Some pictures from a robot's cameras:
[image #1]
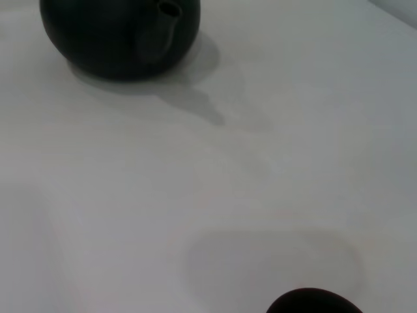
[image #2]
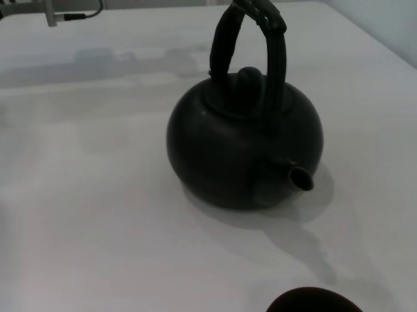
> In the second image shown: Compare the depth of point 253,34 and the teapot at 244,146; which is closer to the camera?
The teapot at 244,146 is in front.
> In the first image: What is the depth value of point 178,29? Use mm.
Somewhere near 303mm.
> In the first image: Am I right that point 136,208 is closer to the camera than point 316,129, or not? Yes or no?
Yes
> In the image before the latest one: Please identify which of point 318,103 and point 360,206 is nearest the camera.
Point 360,206 sits closer.
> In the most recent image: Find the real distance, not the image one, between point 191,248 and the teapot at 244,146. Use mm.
I get 88mm.
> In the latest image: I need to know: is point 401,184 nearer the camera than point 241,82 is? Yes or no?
No
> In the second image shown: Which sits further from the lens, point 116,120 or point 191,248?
Point 116,120 is the farther one.
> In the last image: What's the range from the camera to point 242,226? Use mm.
Maybe 312mm.
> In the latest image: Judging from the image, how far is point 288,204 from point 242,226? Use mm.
Around 47mm, point to point.
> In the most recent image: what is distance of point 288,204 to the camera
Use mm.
The camera is 332mm from point 288,204.
